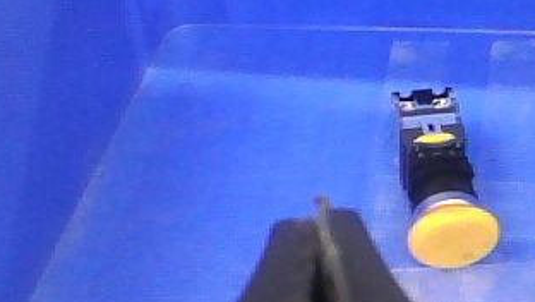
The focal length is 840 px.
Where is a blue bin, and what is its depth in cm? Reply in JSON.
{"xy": [144, 36], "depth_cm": 48.7}
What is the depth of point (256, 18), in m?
0.50
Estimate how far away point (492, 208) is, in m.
0.39
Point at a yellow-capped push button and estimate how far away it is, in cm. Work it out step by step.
Pixel: (456, 234)
Edge pixels: (408, 235), (499, 235)
Apparent size = 499 − 408 = 91 px
Actual size ≈ 3.9 cm
Distance = focal length × actual size / apparent size = 840 × 3.9 / 91 = 36.0 cm
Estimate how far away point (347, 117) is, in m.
0.44
